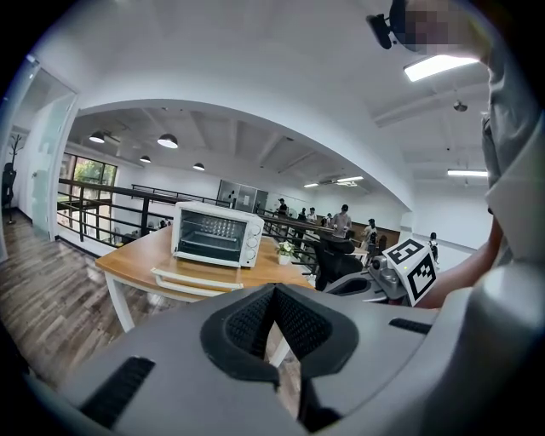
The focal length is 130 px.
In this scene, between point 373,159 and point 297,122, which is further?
point 373,159

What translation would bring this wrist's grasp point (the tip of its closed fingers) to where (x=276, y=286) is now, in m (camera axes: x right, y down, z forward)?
(-0.004, 0.004, -0.008)

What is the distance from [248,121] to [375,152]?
265.1cm

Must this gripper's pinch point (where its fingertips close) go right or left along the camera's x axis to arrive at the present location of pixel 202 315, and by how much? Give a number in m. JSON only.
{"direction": "left", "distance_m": 0.046}

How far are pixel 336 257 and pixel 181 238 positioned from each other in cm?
106.4

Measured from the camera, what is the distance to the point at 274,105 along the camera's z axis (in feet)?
4.577

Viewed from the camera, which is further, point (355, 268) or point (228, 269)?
point (355, 268)

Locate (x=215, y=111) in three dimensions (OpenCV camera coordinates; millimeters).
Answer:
(-716, -1400, 1291)

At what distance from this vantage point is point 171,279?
362 mm

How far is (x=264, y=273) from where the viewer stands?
65.4 cm

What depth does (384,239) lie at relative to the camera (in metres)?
3.372

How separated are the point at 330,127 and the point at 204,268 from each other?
96.31 inches

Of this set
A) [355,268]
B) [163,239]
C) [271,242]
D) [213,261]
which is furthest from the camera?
[271,242]

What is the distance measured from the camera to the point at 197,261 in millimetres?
577

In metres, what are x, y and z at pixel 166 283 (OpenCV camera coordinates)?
(-0.362, 0.224, 0.343)

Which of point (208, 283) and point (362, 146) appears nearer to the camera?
point (208, 283)

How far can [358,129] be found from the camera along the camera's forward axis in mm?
1920

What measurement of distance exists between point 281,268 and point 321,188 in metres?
5.623

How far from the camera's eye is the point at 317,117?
1.620 m

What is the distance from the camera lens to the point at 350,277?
0.696 ft

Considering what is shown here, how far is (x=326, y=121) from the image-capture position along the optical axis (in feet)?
5.512

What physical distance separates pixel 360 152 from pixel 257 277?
2700 millimetres

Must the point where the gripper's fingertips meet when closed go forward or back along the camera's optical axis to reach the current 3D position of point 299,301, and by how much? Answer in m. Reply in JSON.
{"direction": "back", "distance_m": 0.035}

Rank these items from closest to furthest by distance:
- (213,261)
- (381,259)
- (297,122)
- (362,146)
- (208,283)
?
(381,259), (208,283), (213,261), (297,122), (362,146)

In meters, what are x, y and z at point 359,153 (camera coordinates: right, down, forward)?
(1.635, -1.217, 1.952)

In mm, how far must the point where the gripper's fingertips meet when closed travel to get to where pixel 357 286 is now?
186

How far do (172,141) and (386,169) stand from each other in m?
5.069
